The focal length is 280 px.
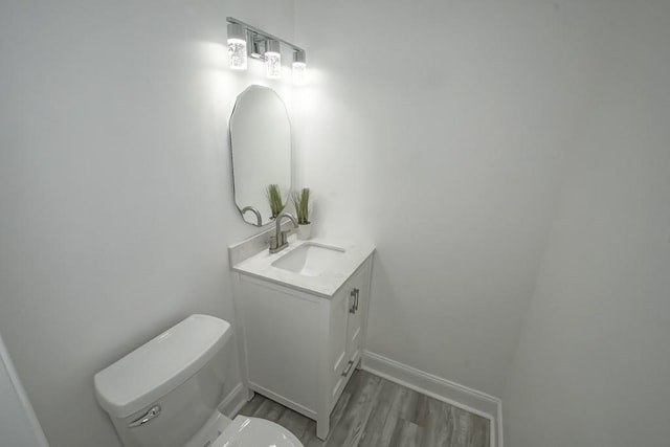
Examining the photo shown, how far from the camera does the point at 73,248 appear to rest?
85cm

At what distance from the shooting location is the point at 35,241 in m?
0.77

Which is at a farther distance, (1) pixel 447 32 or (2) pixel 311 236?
(2) pixel 311 236

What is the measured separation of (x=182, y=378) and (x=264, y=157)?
1101 millimetres

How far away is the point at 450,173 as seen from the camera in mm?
1452

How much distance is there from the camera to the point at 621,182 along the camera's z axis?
0.79 m

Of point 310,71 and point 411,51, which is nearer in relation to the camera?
point 411,51

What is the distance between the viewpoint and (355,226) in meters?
1.77

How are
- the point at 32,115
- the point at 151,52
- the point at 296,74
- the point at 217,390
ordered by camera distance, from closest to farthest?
1. the point at 32,115
2. the point at 151,52
3. the point at 217,390
4. the point at 296,74

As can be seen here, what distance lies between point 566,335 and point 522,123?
90 centimetres

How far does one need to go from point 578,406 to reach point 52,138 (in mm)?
1641

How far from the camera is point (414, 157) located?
4.96ft

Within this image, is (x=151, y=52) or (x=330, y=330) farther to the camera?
(x=330, y=330)

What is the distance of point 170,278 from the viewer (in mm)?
1160

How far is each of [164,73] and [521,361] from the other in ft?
6.55

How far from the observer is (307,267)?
1801 millimetres

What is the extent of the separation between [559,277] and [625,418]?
1.98 feet

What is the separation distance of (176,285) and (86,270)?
34cm

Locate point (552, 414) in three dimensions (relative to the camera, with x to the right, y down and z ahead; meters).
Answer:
(0.71, 0.63, 0.91)

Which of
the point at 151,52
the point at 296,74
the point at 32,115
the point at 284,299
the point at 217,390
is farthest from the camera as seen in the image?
the point at 296,74

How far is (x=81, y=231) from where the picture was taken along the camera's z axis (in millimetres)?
861

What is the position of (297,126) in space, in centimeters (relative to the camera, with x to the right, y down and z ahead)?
(-24, -62, 177)

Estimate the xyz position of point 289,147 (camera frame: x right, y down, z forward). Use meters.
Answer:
(-0.29, -0.48, 1.75)
